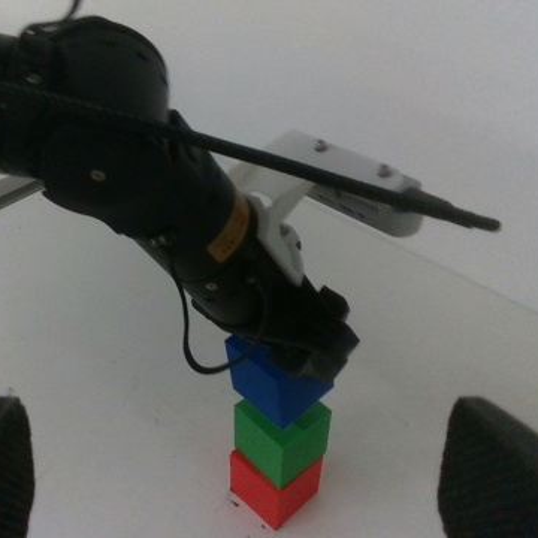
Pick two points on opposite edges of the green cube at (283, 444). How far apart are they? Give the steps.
Real size ≈ 6.6 cm
Opposite edges: (235, 442), (326, 446)
Size in pixels = √((326 − 235)² + (446 − 442)²) = 91 px
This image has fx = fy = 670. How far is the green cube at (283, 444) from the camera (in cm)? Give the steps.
Distance from the camera = focal length × real size ÷ size in pixels = 670 × 6.6 ÷ 91 = 48.6 cm
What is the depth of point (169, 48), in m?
0.901
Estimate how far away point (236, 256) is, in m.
0.321
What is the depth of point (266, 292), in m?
0.347
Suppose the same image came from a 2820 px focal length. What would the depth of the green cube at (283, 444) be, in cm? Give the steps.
Distance from the camera = focal length × real size ÷ size in pixels = 2820 × 6.6 ÷ 91 = 204.5 cm
